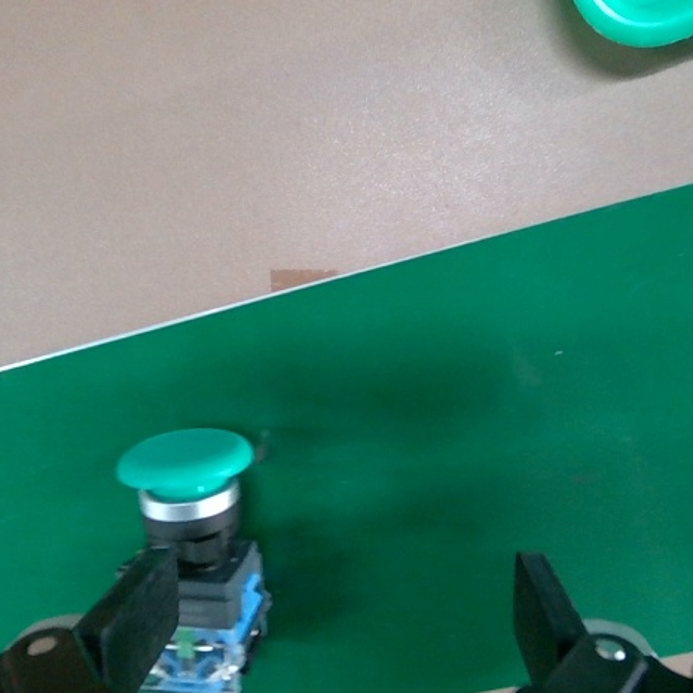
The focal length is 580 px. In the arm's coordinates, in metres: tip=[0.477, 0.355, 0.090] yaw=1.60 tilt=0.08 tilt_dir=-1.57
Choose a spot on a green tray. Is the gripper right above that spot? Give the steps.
Green tray: at (631, 21)
Where the gripper would land: (361, 531)
Error right in the picture ≈ 0.094 m
Error up in the picture ≈ 0.173 m
Picture right, in the arm's axes = (cos(yaw), sin(yaw)) = (cos(1.60), sin(1.60)) = (-0.029, 1.000)
Picture up, in the arm's axes = (-sin(yaw), cos(yaw)) = (-1.000, -0.029)
Move = error right * picture right + error up * picture up = 0.094 * (-0.029, 1.000) + 0.173 * (-1.000, -0.029) = (-0.176, 0.089) m
Target = tip + move = (0.477, 0.355) + (-0.176, 0.089) = (0.301, 0.444) m
Length of the move = sqrt((-0.176)^2 + 0.089^2) = 0.197 m
Lined up (within 0.02 m)? 0.197 >= 0.02, so no
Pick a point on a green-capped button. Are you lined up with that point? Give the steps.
Green-capped button: at (182, 466)
Where the gripper would land: (361, 531)
Error right in the picture ≈ -0.050 m
Error up in the picture ≈ 0.028 m
Picture right, in the arm's axes = (cos(yaw), sin(yaw)) = (cos(1.60), sin(1.60)) = (-0.029, 1.000)
Picture up, in the arm's axes = (-sin(yaw), cos(yaw)) = (-1.000, -0.029)
Move = error right * picture right + error up * picture up = -0.050 * (-0.029, 1.000) + 0.028 * (-1.000, -0.029) = (-0.027, -0.051) m
Target = tip + move = (0.477, 0.355) + (-0.027, -0.051) = (0.450, 0.304) m
Length of the move = sqrt((-0.027)^2 + (-0.051)^2) = 0.058 m
Lined up (within 0.02 m)? 0.058 >= 0.02, so no
